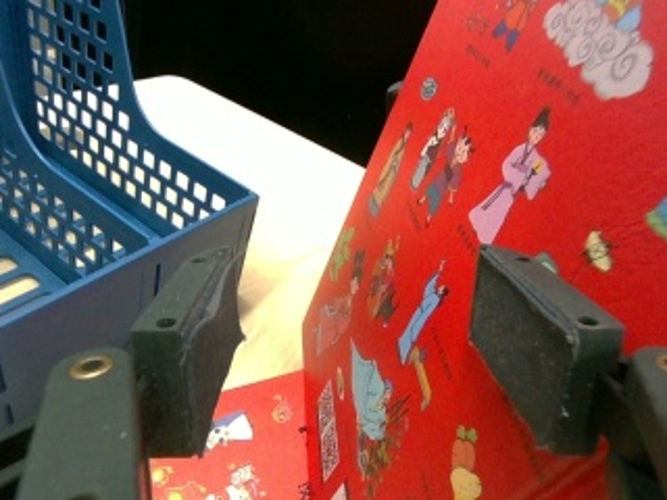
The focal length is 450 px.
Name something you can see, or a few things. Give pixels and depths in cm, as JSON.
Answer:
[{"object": "back cover", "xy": [547, 157], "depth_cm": 11.7}]

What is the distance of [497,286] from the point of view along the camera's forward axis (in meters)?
0.089

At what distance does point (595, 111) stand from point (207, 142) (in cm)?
46.4

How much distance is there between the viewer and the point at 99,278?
0.199 meters

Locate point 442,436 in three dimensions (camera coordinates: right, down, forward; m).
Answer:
(0.029, 0.050, 0.122)

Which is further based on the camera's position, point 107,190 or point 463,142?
point 107,190

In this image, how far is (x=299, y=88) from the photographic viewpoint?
1.219 meters

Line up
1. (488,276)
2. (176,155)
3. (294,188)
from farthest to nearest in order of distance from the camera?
(294,188)
(176,155)
(488,276)

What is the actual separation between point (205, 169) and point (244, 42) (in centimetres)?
110.3

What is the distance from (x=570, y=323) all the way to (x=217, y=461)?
0.199 m

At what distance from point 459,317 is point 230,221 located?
18.2 cm

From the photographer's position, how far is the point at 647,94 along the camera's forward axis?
0.314 ft

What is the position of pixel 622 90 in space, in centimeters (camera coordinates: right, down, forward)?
(6.3, -3.5, 10.2)

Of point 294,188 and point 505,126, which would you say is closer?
point 505,126

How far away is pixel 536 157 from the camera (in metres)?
0.121

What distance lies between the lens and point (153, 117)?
520mm

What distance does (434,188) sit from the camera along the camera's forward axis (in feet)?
0.560

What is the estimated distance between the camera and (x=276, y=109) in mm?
1288
